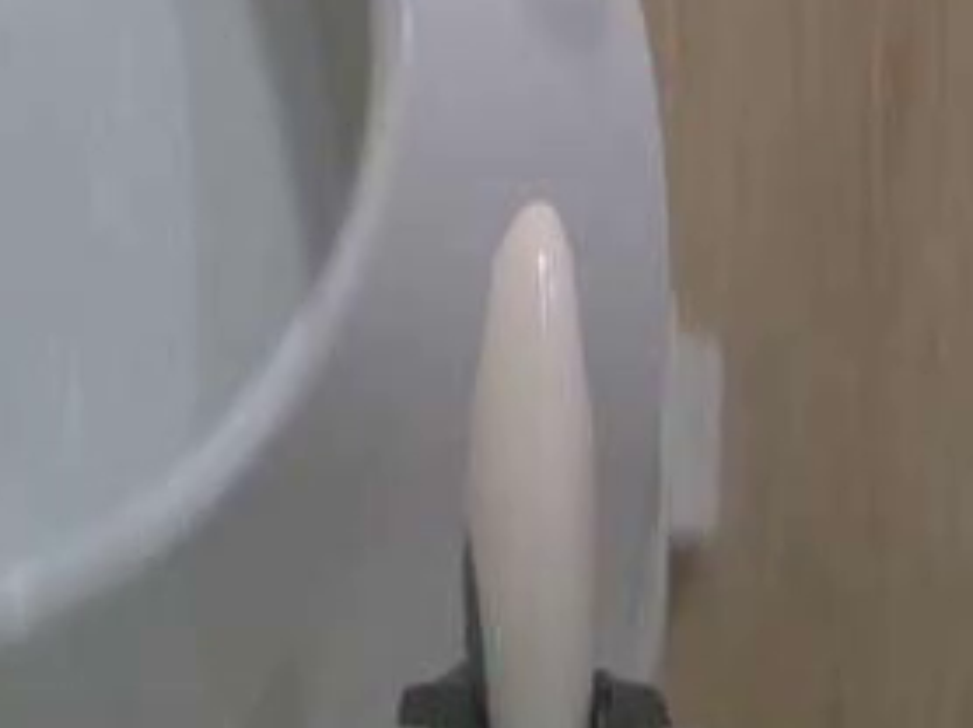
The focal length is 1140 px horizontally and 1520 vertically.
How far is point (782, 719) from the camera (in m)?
0.621
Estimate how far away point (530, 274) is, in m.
0.191
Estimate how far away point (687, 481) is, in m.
0.671
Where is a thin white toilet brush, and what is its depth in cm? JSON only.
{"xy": [526, 523], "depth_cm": 17.7}
